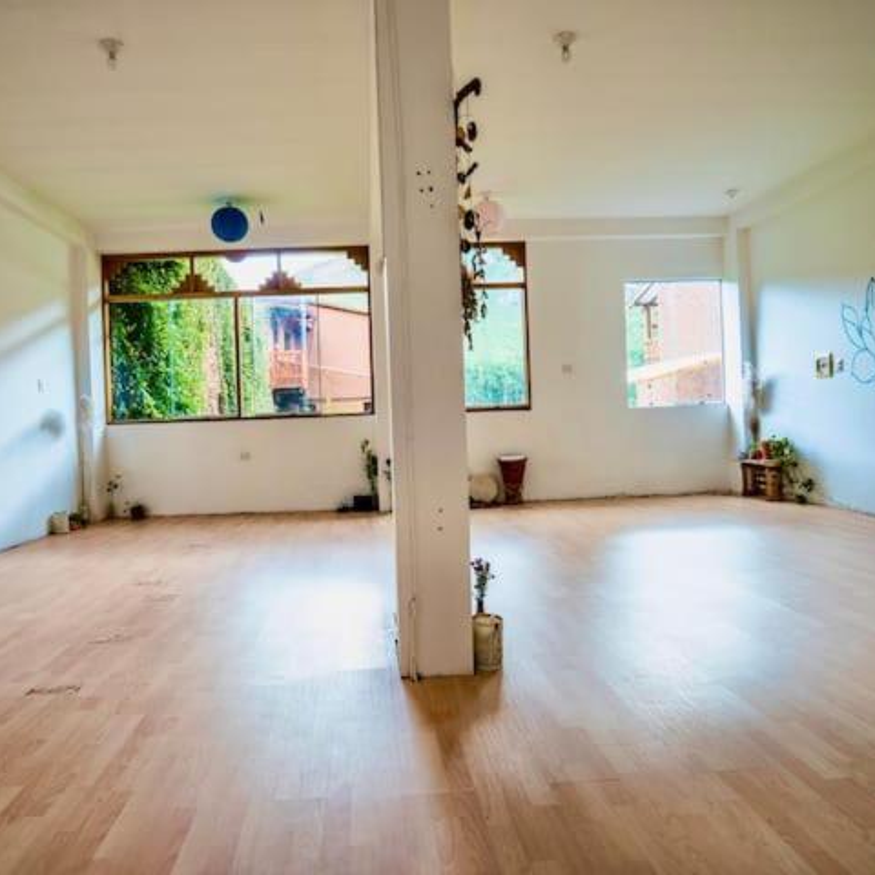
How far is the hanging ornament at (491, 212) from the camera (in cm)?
329.7
